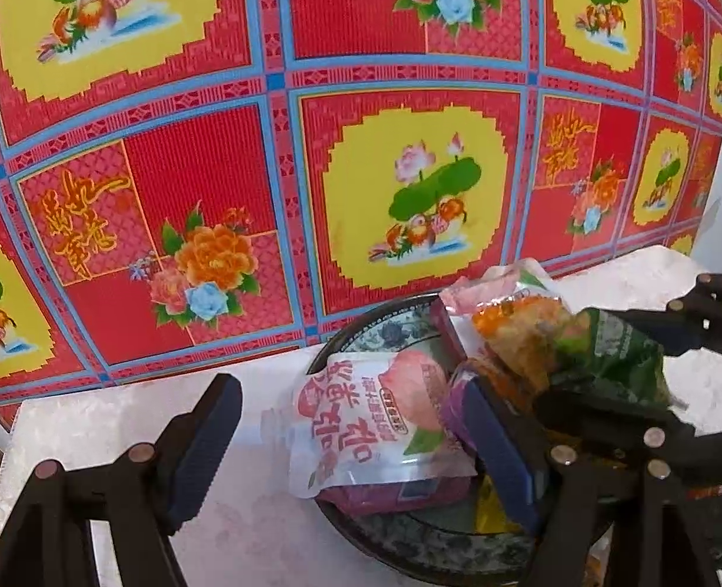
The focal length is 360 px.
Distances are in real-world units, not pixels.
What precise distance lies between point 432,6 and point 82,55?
16.2 cm

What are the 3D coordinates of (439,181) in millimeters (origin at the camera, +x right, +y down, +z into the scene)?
(44, -62, 191)

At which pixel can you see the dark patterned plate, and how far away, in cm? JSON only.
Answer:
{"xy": [423, 548], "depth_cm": 11.3}

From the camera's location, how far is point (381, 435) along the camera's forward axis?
0.127 metres

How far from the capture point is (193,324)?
19.2 cm

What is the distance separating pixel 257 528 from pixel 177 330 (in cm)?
12.0

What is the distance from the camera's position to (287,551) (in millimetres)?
120

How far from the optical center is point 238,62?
0.402 feet

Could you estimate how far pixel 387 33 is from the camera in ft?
0.439

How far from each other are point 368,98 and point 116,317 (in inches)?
7.06

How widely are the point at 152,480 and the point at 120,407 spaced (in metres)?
0.152

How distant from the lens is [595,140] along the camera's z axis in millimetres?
207

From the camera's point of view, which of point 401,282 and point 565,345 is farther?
point 401,282

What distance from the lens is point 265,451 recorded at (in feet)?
0.528

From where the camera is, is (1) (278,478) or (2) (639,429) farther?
(1) (278,478)

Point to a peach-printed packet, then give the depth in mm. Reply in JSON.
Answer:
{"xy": [365, 423], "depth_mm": 133}

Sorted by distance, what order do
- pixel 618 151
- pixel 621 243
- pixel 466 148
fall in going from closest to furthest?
1. pixel 466 148
2. pixel 618 151
3. pixel 621 243

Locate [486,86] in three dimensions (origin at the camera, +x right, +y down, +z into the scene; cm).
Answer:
(6.9, -11.1, 16.3)

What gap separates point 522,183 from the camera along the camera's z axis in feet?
0.684
